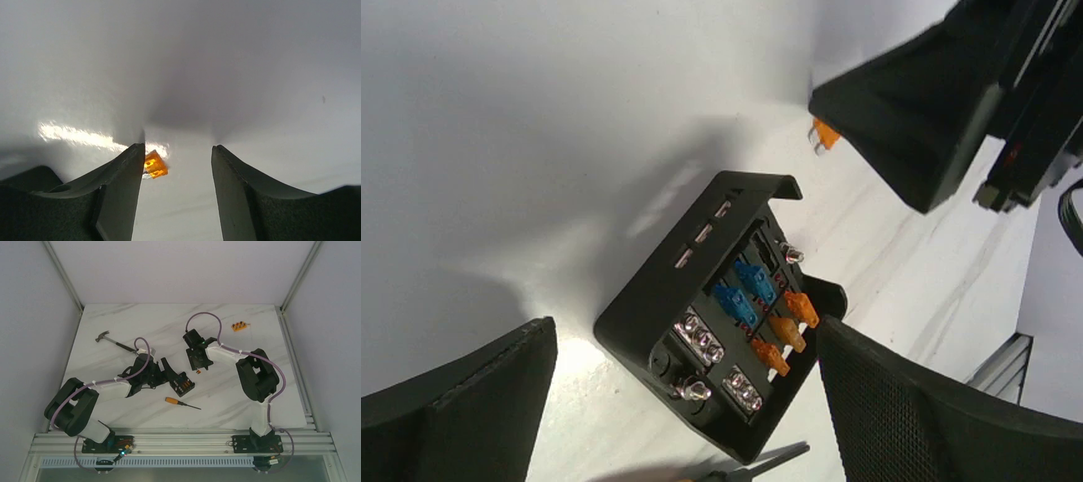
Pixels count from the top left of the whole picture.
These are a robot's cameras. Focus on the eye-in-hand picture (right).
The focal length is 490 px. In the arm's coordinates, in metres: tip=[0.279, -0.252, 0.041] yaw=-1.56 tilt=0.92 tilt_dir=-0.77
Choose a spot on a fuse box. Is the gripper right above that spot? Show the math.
Fuse box: pixel (718, 338)
Spot straight below the gripper: (651, 317)
Offset right in the picture ~ 0.029 m
Offset up in the picture ~ -0.016 m
Picture right, in the arm's axes = (cos(yaw), sin(yaw)) = (cos(-1.56), sin(-1.56)) = (0.011, -1.000)
Picture up, in the arm's axes = (-sin(yaw), cos(yaw)) = (1.000, 0.011)
Move = offset right * picture right + offset up * picture up = 0.029 * (0.011, -1.000) + (-0.016) * (1.000, 0.011) = (-0.016, -0.029) m
Goal = tip + move = (0.279, -0.252) + (-0.016, -0.029) = (0.263, -0.281) m
Length of the move = sqrt((-0.016)**2 + (-0.029)**2) = 0.033 m
Lined up (within 0.02 m)? 0.033 >= 0.02, so no
